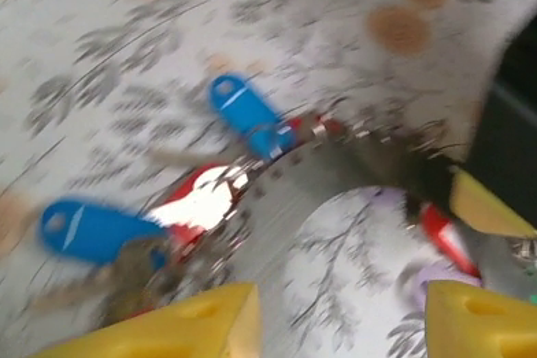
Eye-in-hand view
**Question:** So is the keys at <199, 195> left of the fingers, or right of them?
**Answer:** left

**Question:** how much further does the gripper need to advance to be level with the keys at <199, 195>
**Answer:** 120 millimeters

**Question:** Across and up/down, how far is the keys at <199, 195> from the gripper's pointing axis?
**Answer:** left 60 millimeters, then down 61 millimeters

